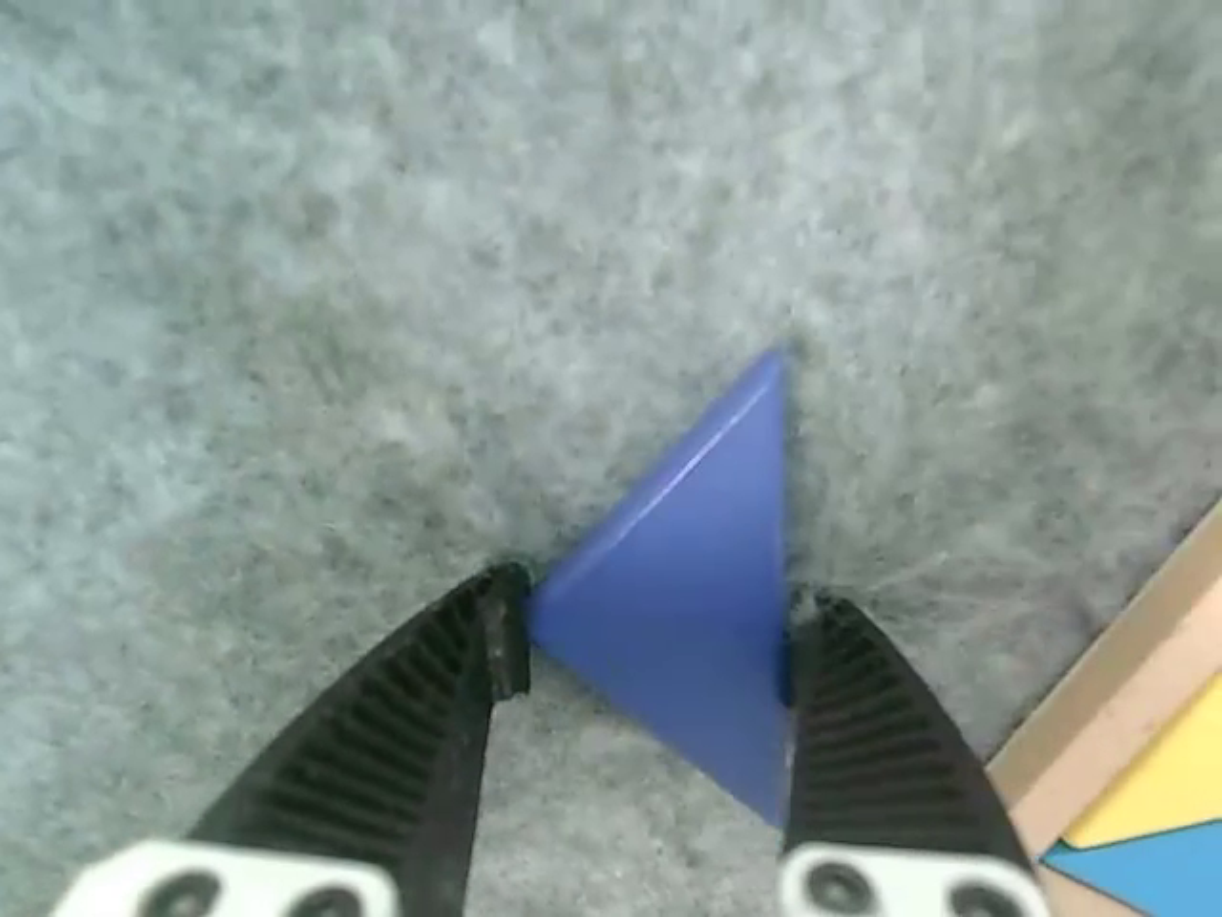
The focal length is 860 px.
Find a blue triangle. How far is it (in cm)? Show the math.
Location: (663, 610)
Edges: (541, 587), (783, 587)
Apparent size = 783 - 541 = 242 px
Real size ≈ 3.6 cm
Distance from the camera = focal length * real size / apparent size = 860 * 3.6 / 242 = 12.8 cm
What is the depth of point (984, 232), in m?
0.12
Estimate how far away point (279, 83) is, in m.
0.11
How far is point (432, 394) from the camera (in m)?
0.12
